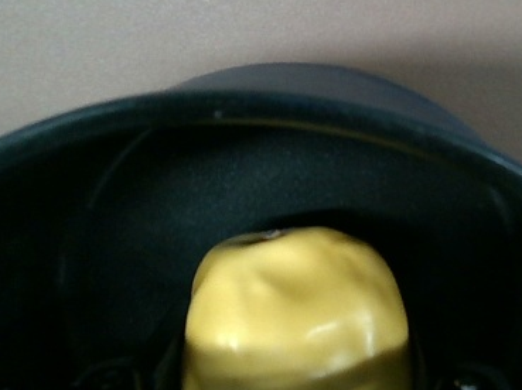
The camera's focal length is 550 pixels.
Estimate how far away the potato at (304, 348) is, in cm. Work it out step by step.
Physical size ~ 5.3 cm
Edge pixels: (183, 348), (409, 348)
Size in pixels = 409 - 183 = 226 px
Distance = focal length * physical size / size in pixels = 550 * 5.3 / 226 = 12.9 cm
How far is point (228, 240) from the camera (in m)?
0.139
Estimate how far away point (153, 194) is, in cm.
15.9
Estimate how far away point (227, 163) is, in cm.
15.8
